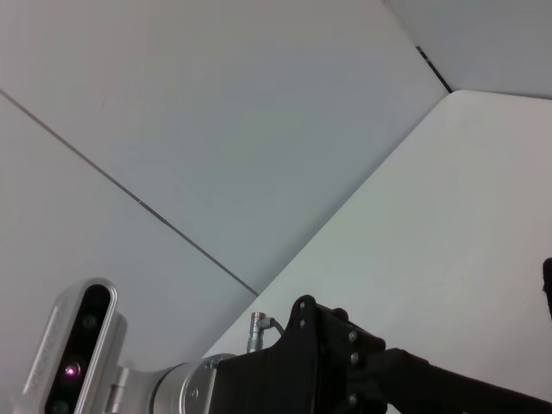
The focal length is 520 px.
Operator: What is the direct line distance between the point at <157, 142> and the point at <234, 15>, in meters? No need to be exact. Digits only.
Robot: 0.18
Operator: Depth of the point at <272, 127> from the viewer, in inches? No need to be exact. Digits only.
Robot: 28
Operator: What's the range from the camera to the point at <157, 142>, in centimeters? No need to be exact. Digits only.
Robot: 65
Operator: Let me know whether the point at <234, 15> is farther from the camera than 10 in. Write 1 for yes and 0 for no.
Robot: 1
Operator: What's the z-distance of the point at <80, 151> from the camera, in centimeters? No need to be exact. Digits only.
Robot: 62
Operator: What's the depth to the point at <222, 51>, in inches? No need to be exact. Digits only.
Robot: 26
